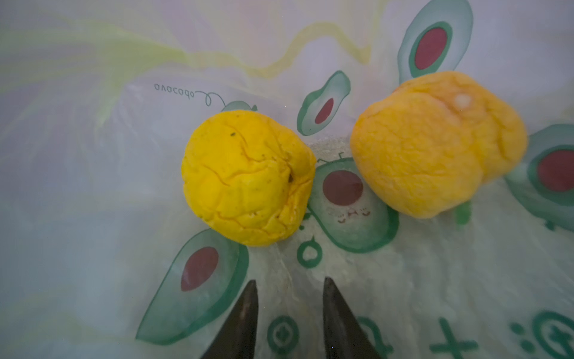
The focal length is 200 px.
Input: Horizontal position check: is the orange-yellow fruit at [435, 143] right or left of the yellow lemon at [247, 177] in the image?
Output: right
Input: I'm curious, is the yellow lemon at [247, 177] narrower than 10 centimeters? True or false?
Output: true
